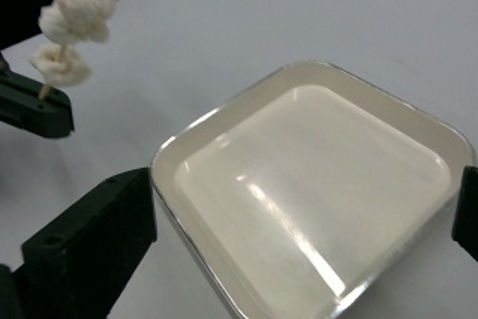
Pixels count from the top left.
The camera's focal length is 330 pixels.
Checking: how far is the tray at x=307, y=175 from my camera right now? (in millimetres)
199 millimetres
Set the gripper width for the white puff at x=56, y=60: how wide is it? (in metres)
0.018 metres
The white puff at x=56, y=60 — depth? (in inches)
5.9 inches
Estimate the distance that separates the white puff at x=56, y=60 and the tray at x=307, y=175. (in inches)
5.6 inches
